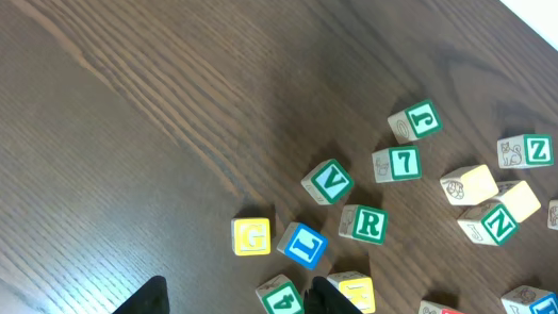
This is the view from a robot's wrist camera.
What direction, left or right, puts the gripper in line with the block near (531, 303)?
Right, no doubt.
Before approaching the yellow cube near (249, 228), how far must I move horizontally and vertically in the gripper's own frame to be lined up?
The gripper should go 1.3 centimetres right and 9.7 centimetres down.
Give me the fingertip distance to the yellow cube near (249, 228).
About 19.8 centimetres straight-line.
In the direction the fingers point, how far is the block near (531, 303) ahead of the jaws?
Roughly 15.8 centimetres.
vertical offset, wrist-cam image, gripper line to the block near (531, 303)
Move 17.0 centimetres down.
